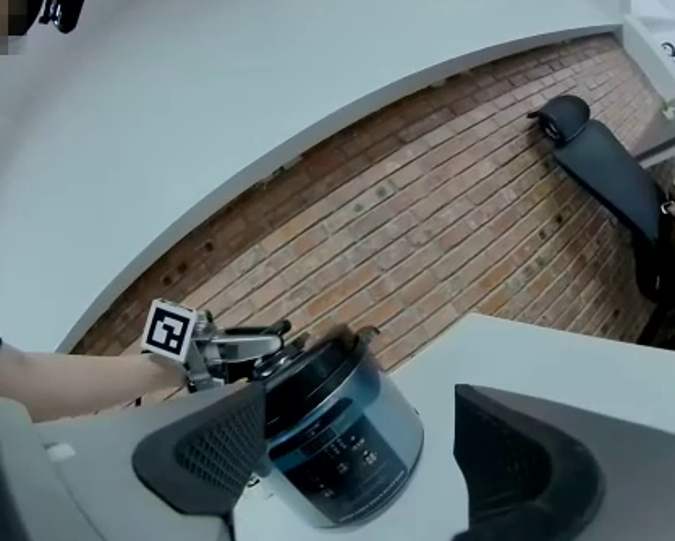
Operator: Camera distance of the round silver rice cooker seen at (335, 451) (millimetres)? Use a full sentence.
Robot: Looking through the camera, the round silver rice cooker seen at (335, 451) is about 227 mm away.
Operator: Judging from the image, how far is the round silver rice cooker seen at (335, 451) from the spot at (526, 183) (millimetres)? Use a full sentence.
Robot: The 3D distance between the round silver rice cooker seen at (335, 451) and the spot at (526, 183) comes to 924 mm.
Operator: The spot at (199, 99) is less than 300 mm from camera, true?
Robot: No
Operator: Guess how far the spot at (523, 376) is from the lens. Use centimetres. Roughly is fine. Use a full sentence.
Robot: The spot at (523, 376) has a depth from the camera of 30 cm.
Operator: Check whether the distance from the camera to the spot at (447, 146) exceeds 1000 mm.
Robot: No
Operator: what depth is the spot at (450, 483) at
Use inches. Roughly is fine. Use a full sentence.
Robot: The z-distance from the camera to the spot at (450, 483) is 9 in.
